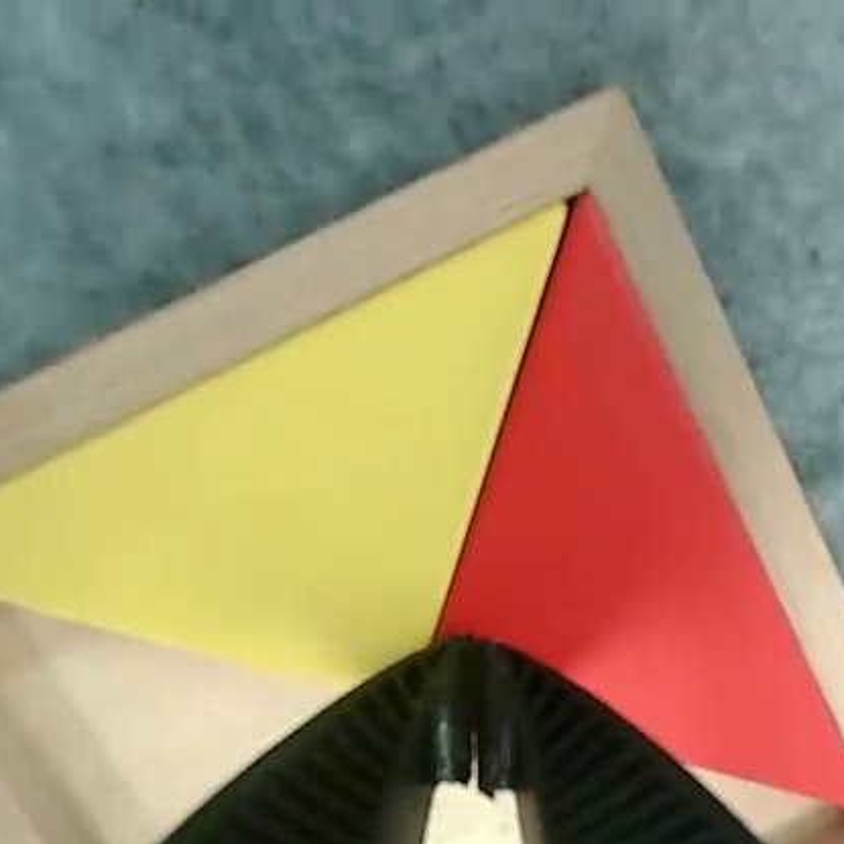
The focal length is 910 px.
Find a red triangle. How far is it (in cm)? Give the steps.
Position in the image: (645, 550)
Opposite edges: (442, 631), (731, 500)
Size in pixels = √((731 - 442)² + (631 - 500)²) = 317 px
Physical size ≈ 4.3 cm
Depth = focal length · physical size / size in pixels = 910 · 4.3 / 317 = 12.3 cm
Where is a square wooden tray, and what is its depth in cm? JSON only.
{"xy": [716, 440], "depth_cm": 12.3}
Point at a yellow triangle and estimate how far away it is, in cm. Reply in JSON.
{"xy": [271, 499], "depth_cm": 11.6}
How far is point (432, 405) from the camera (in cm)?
11.7
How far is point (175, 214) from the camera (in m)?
0.12
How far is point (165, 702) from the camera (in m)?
0.13
